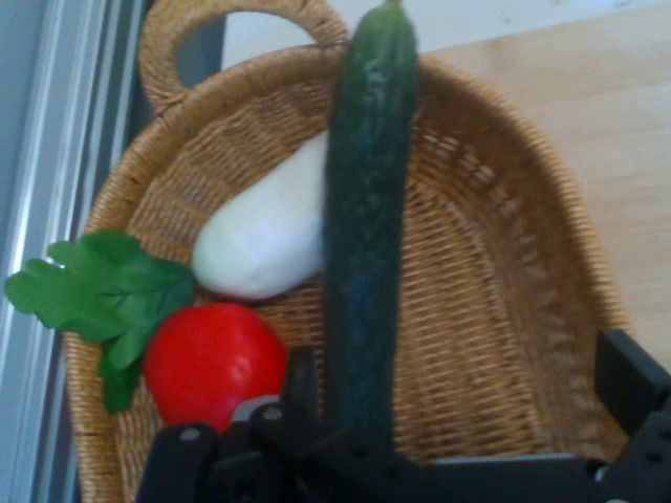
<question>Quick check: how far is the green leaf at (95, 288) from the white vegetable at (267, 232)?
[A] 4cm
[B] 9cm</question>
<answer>[B]</answer>
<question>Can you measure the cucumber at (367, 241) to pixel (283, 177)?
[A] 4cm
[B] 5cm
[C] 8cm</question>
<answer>[C]</answer>
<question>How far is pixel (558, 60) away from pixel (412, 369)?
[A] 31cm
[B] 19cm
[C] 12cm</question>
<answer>[B]</answer>
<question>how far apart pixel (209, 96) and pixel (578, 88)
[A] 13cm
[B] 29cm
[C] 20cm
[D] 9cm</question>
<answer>[C]</answer>
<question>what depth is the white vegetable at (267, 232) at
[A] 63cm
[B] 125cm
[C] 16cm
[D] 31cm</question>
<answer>[D]</answer>
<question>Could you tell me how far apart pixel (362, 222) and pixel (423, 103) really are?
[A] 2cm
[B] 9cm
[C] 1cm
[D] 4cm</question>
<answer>[B]</answer>
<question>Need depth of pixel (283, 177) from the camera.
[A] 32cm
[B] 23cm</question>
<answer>[A]</answer>
